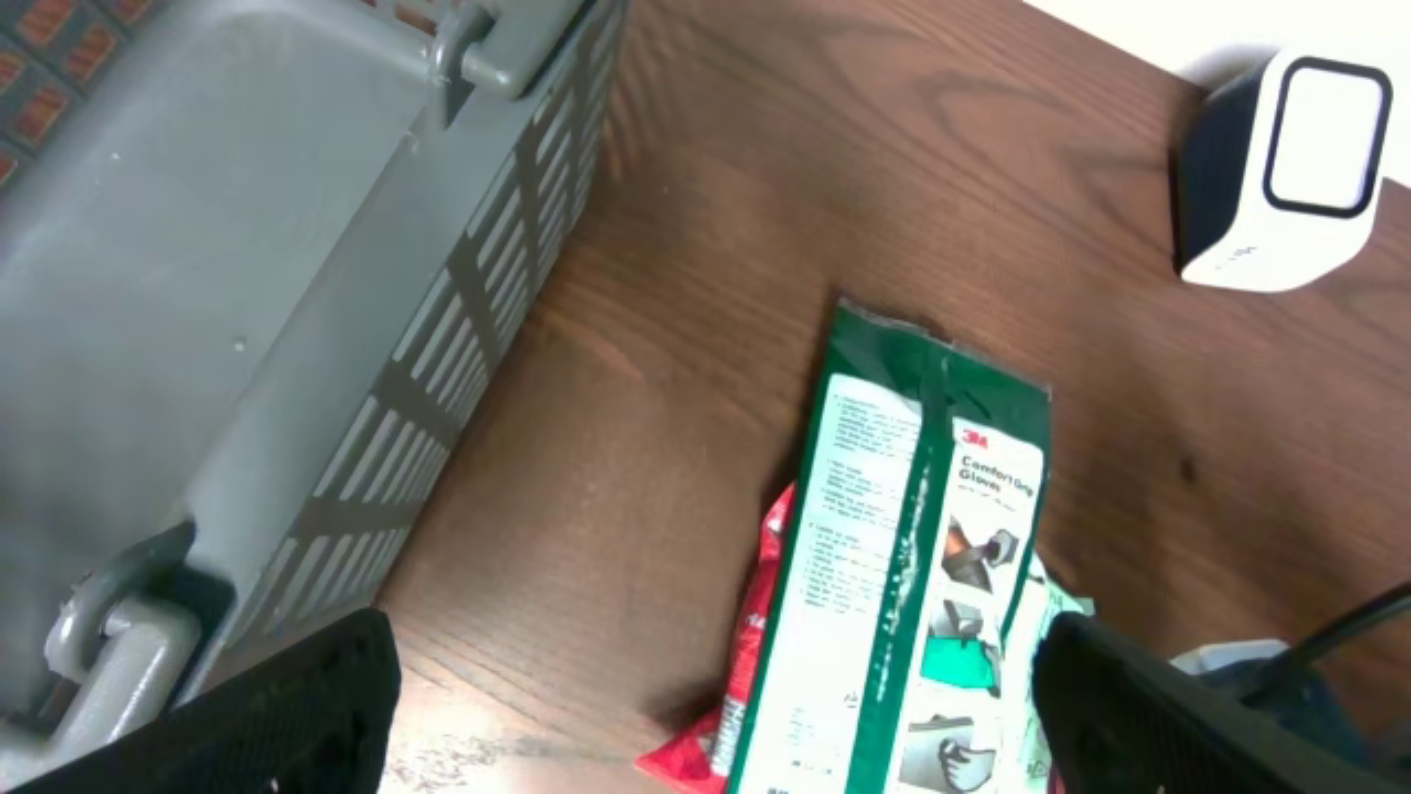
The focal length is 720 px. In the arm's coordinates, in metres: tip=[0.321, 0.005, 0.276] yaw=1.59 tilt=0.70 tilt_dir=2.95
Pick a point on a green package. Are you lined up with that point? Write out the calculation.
Green package: pixel (874, 717)
Where the gripper would land if lowered straight down: (609, 584)
Error right in the image ≈ 0.122 m
Error up in the image ≈ -0.058 m
Image right, in the arm's axes = (cos(yaw), sin(yaw)) = (cos(1.59), sin(1.59)) = (-0.019, 1.000)
Image up, in the arm's axes = (-sin(yaw), cos(yaw)) = (-1.000, -0.019)
Move = error right · image right + error up · image up = 0.122 · (-0.019, 1.000) + (-0.058) · (-1.000, -0.019) = (0.056, 0.123) m
Goal = tip + move = (0.321, 0.005) + (0.056, 0.123) = (0.377, 0.128) m
Distance to move = √(0.056² + 0.123²) = 0.135 m
Lined up (within 0.02 m)? 0.135 ≥ 0.02, so no
